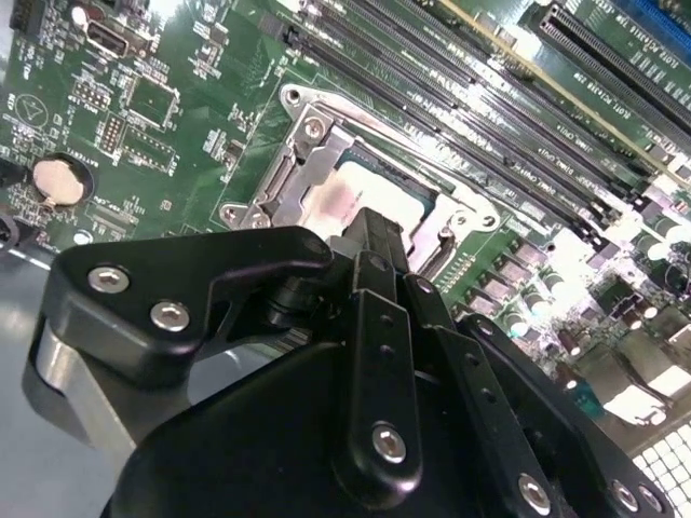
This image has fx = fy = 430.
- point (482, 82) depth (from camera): 0.16 metres
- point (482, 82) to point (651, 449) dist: 0.18 metres
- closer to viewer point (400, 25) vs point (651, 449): point (400, 25)
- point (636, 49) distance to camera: 0.15 metres
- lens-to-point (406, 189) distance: 0.17 metres
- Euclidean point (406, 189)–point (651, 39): 0.10 metres
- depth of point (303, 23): 0.15 metres
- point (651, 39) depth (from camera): 0.15 metres
